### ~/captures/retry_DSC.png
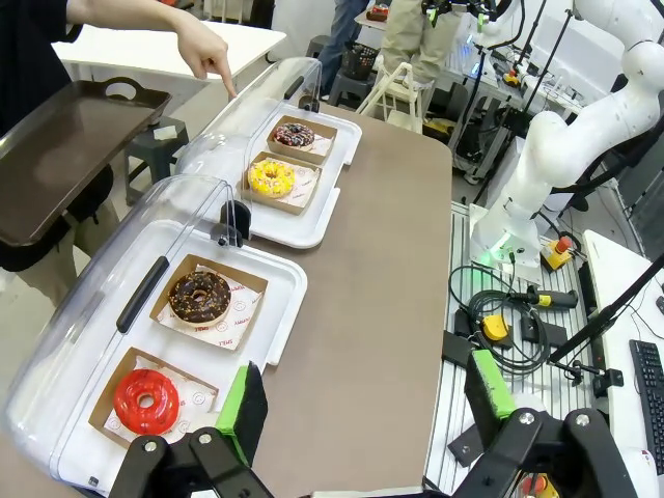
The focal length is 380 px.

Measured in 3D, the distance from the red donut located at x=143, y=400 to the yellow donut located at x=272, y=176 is 485mm.
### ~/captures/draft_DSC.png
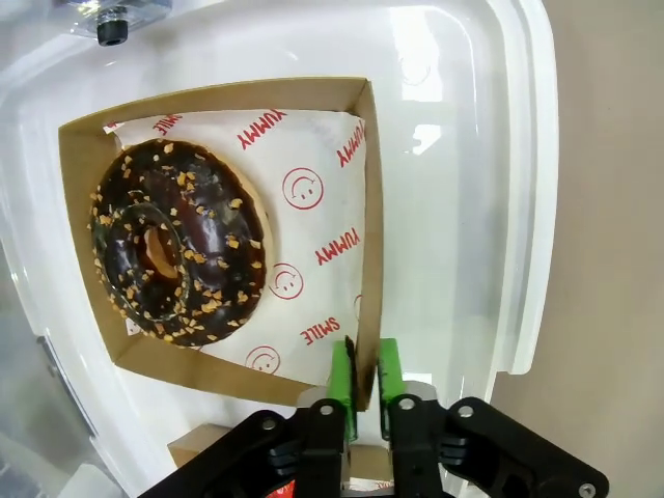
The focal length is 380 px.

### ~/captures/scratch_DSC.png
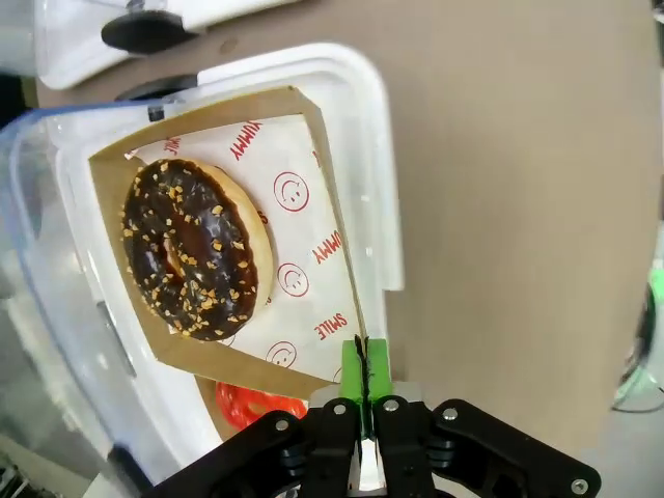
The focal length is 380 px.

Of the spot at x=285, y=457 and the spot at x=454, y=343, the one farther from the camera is the spot at x=454, y=343.
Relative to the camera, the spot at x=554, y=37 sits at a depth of 208mm.
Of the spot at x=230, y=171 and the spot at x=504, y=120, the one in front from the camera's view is the spot at x=230, y=171.
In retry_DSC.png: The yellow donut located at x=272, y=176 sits 740mm from the camera.
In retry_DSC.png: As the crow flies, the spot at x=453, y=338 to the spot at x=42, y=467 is 757mm.
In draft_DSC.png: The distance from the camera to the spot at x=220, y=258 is 137mm.
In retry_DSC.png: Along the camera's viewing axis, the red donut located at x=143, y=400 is 427mm out.
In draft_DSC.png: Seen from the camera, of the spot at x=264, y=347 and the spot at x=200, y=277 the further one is the spot at x=264, y=347.
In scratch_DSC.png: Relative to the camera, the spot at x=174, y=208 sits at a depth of 159mm.
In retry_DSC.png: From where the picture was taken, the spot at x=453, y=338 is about 767mm away.
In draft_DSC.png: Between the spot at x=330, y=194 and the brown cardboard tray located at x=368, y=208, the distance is 25mm.
